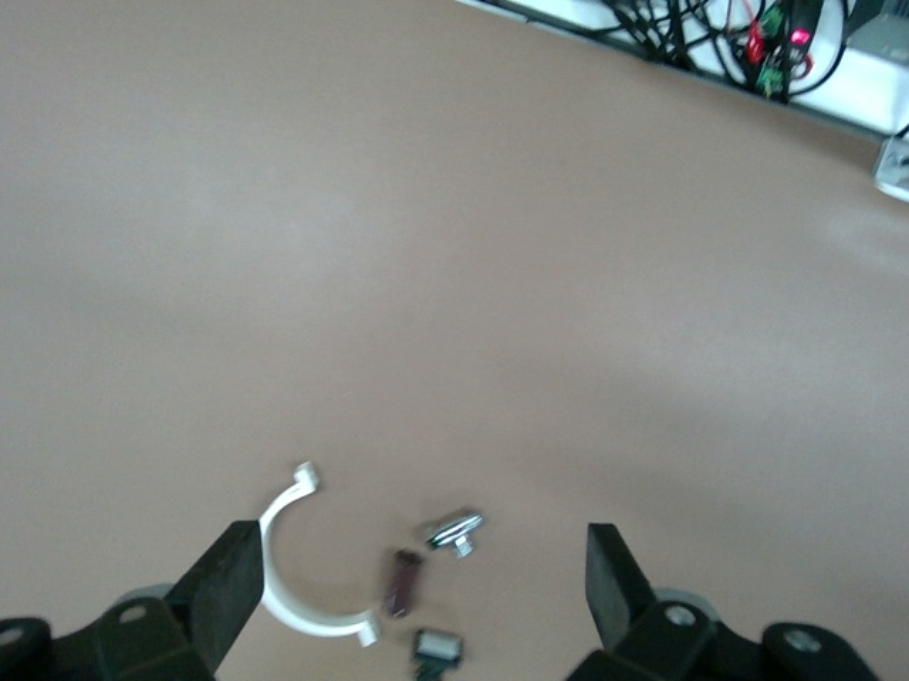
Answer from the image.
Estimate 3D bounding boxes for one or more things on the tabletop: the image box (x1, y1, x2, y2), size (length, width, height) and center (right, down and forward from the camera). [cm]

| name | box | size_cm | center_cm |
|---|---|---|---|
| silver metal fitting | [426, 509, 484, 558] | [4.8, 4.7, 2.1] | [0.0, 19.3, 56.5] |

